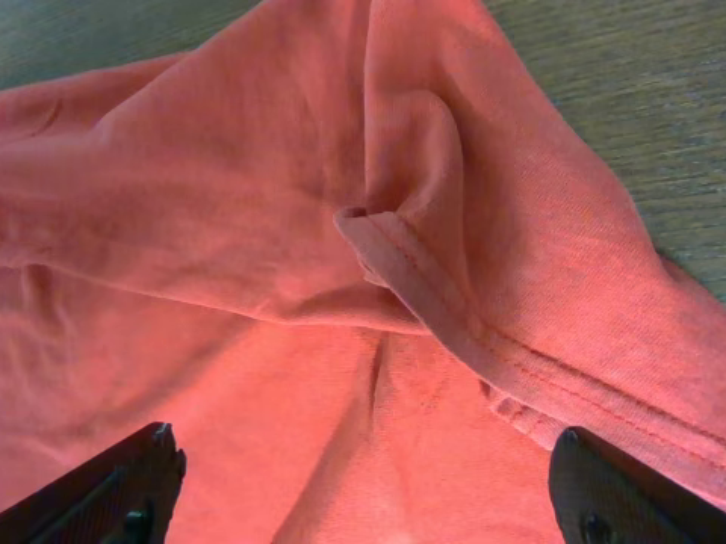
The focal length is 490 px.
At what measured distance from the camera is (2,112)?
9.52 inches

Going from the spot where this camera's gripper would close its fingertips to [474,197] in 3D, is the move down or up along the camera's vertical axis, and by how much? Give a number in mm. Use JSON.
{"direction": "up", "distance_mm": 59}

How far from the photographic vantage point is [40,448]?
0.251 metres

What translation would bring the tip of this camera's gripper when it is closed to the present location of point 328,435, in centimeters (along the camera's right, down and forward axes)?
(-1.3, 3.0, 9.8)

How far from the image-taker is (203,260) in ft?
0.676

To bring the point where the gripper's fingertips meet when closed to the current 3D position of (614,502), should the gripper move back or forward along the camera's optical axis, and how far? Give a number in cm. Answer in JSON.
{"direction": "back", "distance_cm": 2.2}

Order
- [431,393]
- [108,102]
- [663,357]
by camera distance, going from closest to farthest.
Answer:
1. [663,357]
2. [431,393]
3. [108,102]

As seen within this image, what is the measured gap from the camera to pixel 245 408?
0.206 meters

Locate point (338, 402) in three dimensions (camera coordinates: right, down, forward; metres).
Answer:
(-0.010, 0.051, 0.191)

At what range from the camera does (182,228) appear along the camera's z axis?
20.9 cm

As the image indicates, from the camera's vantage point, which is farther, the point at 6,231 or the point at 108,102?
the point at 6,231

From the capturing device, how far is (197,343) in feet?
0.693

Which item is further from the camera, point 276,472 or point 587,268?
point 276,472

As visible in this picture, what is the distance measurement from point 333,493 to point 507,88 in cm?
16.2

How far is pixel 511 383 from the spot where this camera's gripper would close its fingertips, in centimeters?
7.6

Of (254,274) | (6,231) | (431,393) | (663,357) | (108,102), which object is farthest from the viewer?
(6,231)

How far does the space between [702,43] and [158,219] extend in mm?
208

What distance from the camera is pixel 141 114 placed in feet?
0.675

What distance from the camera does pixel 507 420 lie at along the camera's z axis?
16.5 cm

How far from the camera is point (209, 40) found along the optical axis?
194 mm

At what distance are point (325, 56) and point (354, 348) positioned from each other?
4.34 inches

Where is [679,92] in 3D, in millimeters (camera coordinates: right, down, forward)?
(97, -55, 148)

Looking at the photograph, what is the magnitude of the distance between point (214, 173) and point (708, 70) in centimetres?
17.5

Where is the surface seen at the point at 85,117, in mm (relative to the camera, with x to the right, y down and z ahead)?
(-129, -72, 227)

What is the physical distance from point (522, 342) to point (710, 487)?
0.068 meters

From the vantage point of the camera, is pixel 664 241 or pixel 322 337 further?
pixel 322 337

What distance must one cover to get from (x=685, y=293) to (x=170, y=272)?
191 mm
